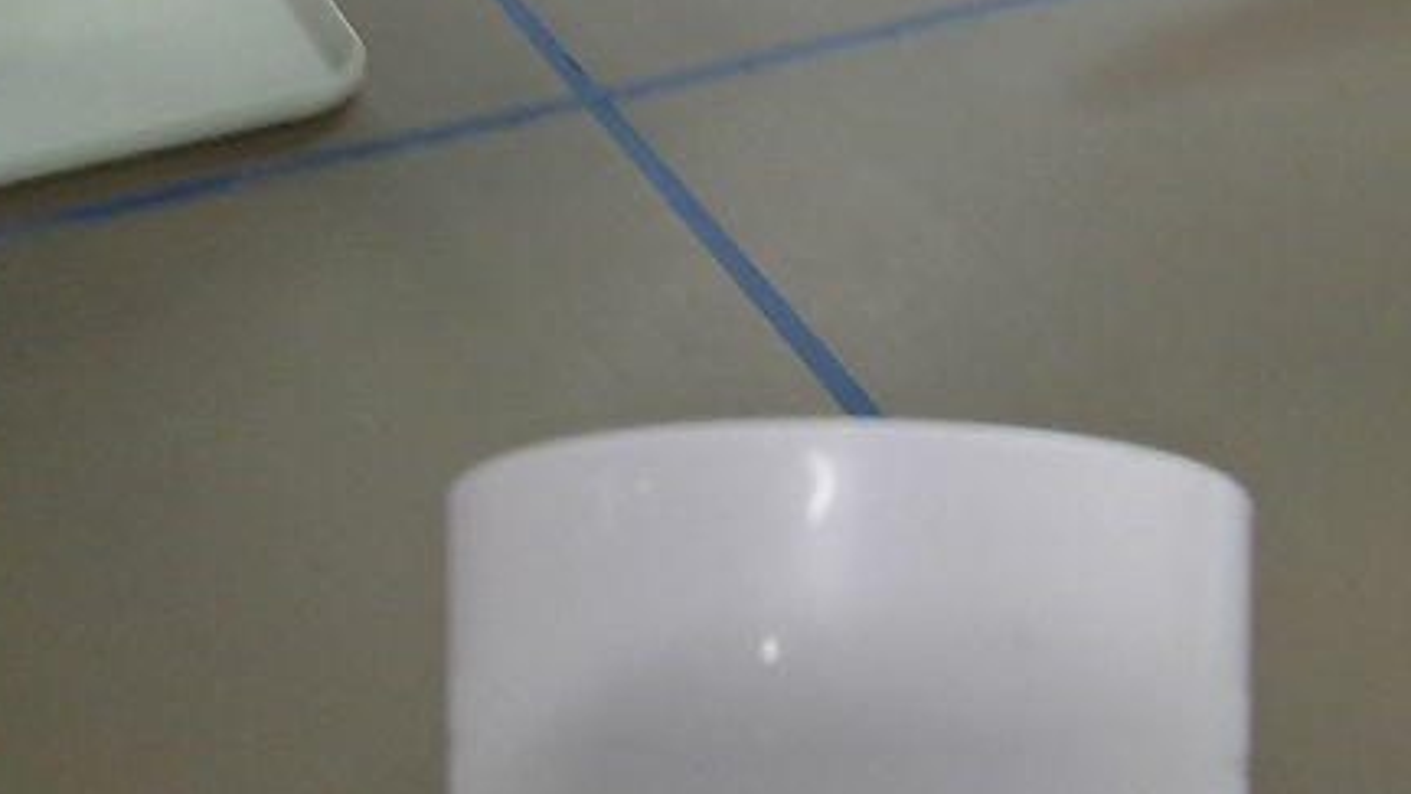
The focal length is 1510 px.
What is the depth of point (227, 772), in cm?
35.7
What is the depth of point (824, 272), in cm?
51.3
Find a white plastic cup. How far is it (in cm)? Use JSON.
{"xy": [850, 720], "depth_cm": 9.3}
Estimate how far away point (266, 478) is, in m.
0.431
